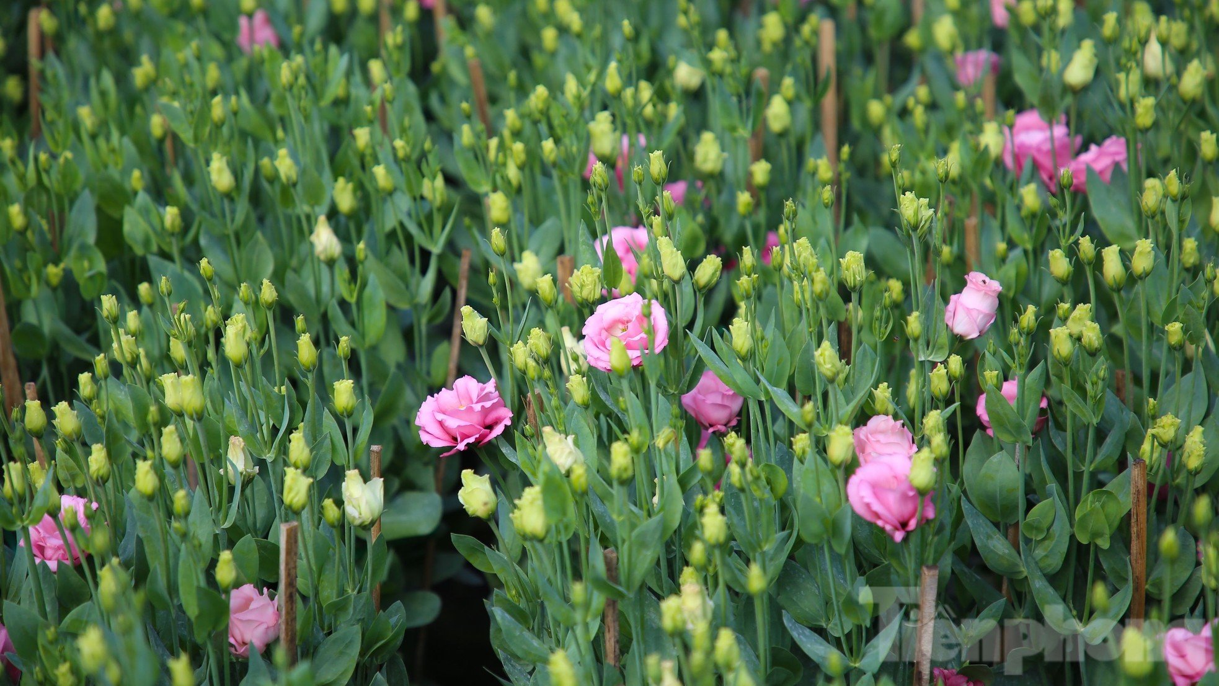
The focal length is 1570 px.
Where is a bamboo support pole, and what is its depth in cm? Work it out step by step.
Position in the image: (288, 587)
Edge pixels: (288, 521), (289, 664)
Size in the image = √((289 - 288)² + (664 - 521)²) = 143 px
Physical size ≈ 10.2 cm
Distance = focal length × physical size / size in the image = 1570 × 10.2 / 143 = 112.0 cm
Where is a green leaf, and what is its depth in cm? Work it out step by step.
Position in the image: (992, 544)
Edge pixels: (961, 498), (1018, 578)
Size in the image = √((1018 - 961)² + (578 - 498)²) = 98 px
Physical size ≈ 7.5 cm
Distance = focal length × physical size / size in the image = 1570 × 7.5 / 98 = 120.2 cm
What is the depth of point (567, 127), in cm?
155.4
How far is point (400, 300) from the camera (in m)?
1.512
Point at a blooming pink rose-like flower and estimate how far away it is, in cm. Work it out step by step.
Position in the image: (462, 415)
Edge pixels: (420, 428), (505, 405)
Size in the image = √((505 - 420)² + (428 - 405)²) = 88 px
Physical size ≈ 7.0 cm
Distance = focal length × physical size / size in the image = 1570 × 7.0 / 88 = 124.9 cm
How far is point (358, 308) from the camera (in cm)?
148.7
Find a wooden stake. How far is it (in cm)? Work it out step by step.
Position in the image: (376, 524)
Edge pixels: (374, 446), (378, 611)
Size in the image = √((378 - 374)² + (611 - 446)²) = 165 px
Physical size ≈ 13.2 cm
Distance = focal length × physical size / size in the image = 1570 × 13.2 / 165 = 125.6 cm
